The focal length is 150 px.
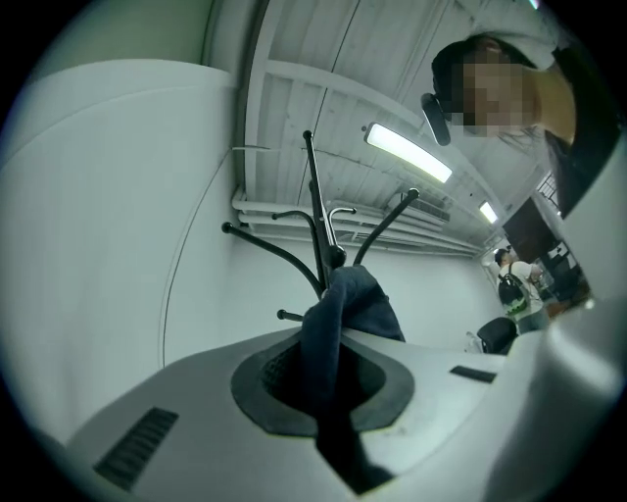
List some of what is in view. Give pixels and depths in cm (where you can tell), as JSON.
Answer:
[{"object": "cloth", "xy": [337, 315]}, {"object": "stand", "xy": [315, 212], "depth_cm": 33.5}]

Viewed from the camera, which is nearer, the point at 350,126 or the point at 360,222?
the point at 350,126

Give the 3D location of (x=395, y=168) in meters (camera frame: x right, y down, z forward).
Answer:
(0.984, -1.021, 1.540)

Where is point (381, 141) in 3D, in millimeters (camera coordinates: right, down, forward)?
(569, -939, 1029)

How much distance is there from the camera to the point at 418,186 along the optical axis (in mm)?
1759

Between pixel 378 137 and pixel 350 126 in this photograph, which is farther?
pixel 350 126

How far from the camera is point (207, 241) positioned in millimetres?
875

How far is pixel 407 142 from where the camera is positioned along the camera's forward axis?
3.359 feet

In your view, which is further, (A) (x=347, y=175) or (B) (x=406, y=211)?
(B) (x=406, y=211)

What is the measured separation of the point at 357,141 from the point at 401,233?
1.463 meters

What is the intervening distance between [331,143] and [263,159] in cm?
72.0

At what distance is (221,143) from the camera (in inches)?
33.32

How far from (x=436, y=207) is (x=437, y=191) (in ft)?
0.849

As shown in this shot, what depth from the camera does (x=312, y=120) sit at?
3.587 ft

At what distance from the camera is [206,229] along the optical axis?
2.787 feet

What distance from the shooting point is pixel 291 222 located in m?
1.569

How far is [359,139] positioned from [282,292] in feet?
5.734

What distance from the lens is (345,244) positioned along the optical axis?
2003 millimetres
